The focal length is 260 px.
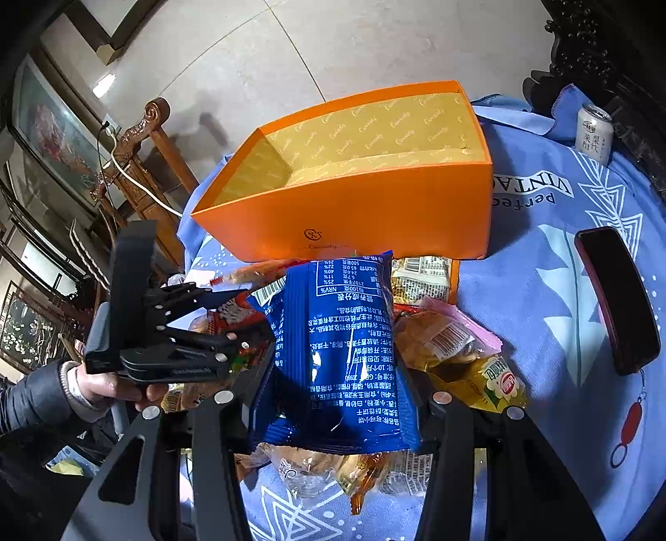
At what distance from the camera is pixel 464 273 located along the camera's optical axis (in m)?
0.229

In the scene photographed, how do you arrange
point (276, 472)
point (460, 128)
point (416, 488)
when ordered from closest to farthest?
point (416, 488) < point (276, 472) < point (460, 128)

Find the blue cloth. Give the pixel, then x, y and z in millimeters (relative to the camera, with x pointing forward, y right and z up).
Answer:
(541, 292), at (179, 190, -8)

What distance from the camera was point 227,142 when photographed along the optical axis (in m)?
0.558

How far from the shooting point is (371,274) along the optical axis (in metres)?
0.118

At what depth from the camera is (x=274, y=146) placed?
410mm

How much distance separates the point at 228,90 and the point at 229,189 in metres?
0.314

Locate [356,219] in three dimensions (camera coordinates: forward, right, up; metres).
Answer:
(0.227, 0.020, 0.057)

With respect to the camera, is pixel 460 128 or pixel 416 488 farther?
pixel 460 128

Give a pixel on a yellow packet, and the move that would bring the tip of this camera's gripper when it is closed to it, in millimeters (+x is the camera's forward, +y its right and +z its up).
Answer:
(479, 374), offset (0, 86, -18)

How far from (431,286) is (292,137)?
0.341 metres

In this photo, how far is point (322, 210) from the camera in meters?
0.226

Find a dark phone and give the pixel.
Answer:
(615, 300)

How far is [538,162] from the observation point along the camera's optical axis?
23.9cm

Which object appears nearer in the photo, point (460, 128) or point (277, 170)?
point (460, 128)

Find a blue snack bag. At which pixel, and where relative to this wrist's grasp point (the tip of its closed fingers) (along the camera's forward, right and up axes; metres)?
[345,354], offset (-0.032, 0.003, 0.009)

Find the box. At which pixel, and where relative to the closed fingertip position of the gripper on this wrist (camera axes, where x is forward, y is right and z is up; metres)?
(374, 207), offset (0.078, 0.033, 0.100)

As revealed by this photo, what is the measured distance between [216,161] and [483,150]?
69.8 cm

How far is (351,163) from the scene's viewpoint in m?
0.397

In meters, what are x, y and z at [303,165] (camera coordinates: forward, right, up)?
(0.439, -0.058, 0.220)

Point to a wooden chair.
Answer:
(130,146)

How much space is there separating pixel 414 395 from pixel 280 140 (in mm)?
449

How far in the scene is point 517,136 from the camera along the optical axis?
26.6 centimetres
